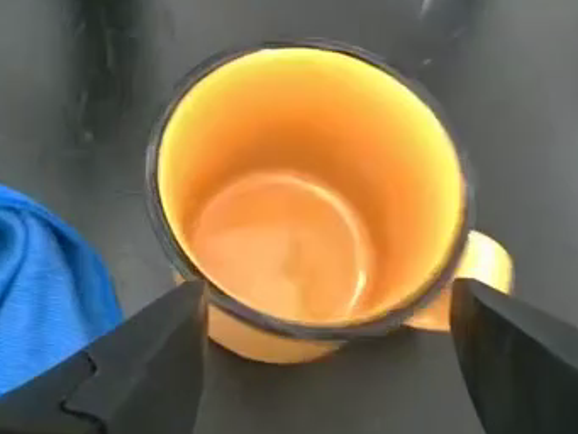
Question: Tell me if the tool tip is pointed at the mug located at x=304, y=224 with no more than 3 cm of miss. Answer yes or no.
Answer: No.

Question: find the forward offset of the mug located at x=304, y=224 from the fingertips along the approach axis
Answer: 15.4 cm.

